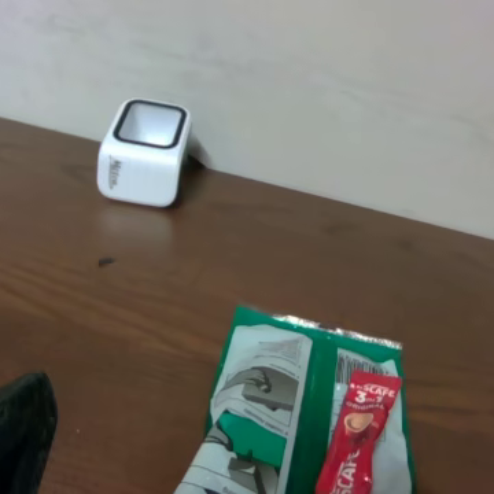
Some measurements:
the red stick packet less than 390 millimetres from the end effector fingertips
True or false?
true

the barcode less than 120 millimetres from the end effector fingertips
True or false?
false

